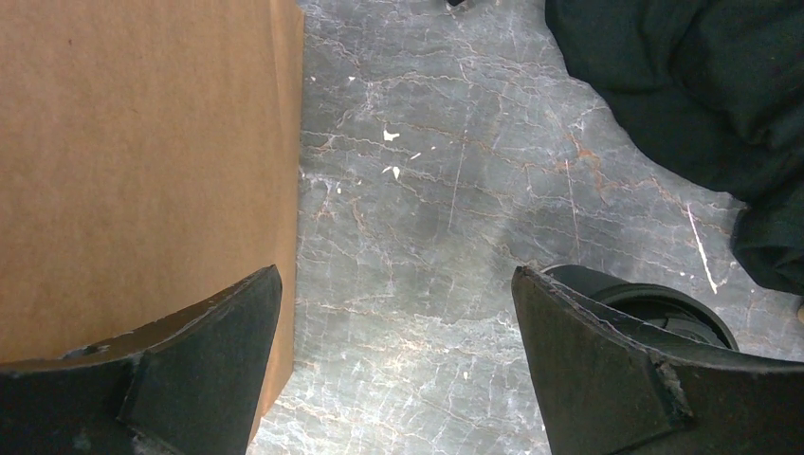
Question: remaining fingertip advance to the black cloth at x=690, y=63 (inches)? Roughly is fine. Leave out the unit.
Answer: 5

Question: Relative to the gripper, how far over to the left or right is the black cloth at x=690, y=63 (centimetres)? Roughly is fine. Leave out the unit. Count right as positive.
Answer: +17

